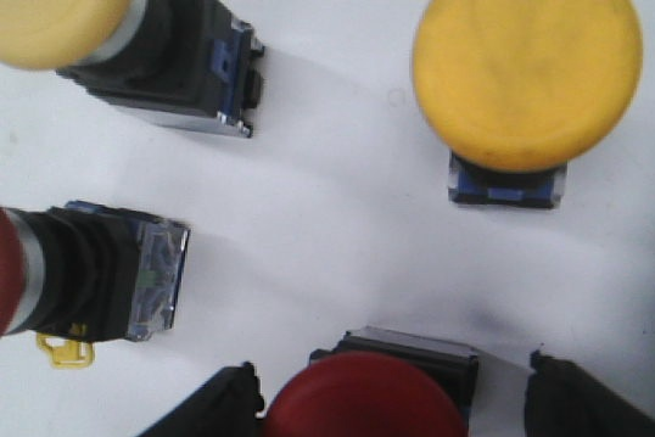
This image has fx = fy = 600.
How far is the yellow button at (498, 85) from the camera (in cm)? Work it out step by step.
Physical size: about 3.6 cm
Edge pixels: (415, 85), (636, 85)
Size in the image = 636 - 415 = 221 px
Distance from the camera = focal length * physical size / size in the image = 600 * 3.6 / 221 = 9.8 cm
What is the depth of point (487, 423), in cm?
17.3
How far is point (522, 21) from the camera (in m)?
0.099
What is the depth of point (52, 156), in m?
0.195
